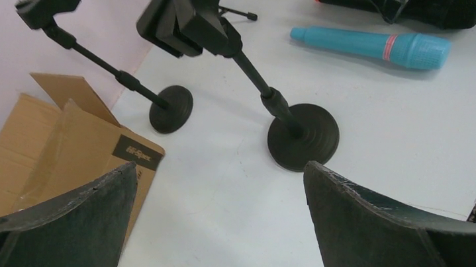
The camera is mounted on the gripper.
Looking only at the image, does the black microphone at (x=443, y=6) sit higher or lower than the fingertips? higher
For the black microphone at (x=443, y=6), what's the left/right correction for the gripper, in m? 0.294 metres right
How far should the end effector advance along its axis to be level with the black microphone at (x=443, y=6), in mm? 285 millimetres
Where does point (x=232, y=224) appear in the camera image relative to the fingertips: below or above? below
